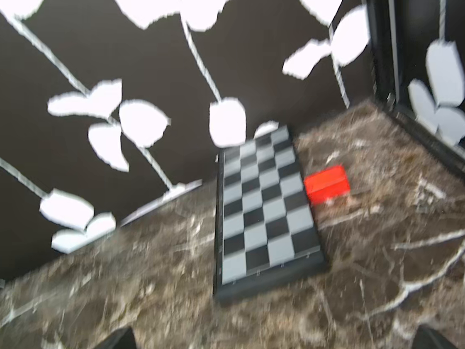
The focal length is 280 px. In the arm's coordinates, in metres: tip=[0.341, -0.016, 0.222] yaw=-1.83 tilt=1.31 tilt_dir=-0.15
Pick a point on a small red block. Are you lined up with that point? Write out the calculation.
Small red block: pixel (325, 185)
Going straight down, the gripper lands: below the image
Gap right in the image ≈ 0.002 m
Gap up in the image ≈ 0.247 m
Image right, in the arm's axes = (cos(yaw), sin(yaw)) = (cos(-1.83), sin(-1.83)) = (-0.256, -0.967)
Image up, in the arm's axes = (-sin(yaw), cos(yaw)) = (0.967, -0.256)
Move = gap right * image right + gap up * image up = 0.002 * (-0.256, -0.967) + 0.247 * (0.967, -0.256) = (0.238, -0.065) m
Goal = tip + move = (0.341, -0.016) + (0.238, -0.065) = (0.579, -0.081) m
Distance to move = sqrt(0.238^2 + (-0.065)^2) = 0.247 m
Lined up (within 0.02 m)? 0.247 >= 0.02, so no
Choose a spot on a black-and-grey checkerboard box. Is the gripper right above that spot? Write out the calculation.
Black-and-grey checkerboard box: pixel (269, 252)
Going straight down, the gripper lands: below the image
Gap right in the image ≈ -0.080 m
Gap up in the image ≈ 0.164 m
Image right, in the arm's axes = (cos(yaw), sin(yaw)) = (cos(-1.83), sin(-1.83)) = (-0.256, -0.967)
Image up, in the arm's axes = (-sin(yaw), cos(yaw)) = (0.967, -0.256)
Move = gap right * image right + gap up * image up = -0.080 * (-0.256, -0.967) + 0.164 * (0.967, -0.256) = (0.179, 0.035) m
Goal = tip + move = (0.341, -0.016) + (0.179, 0.035) = (0.520, 0.019) m
Distance to move = sqrt(0.179^2 + 0.035^2) = 0.182 m
Lined up (within 0.02 m)? 0.182 >= 0.02, so no
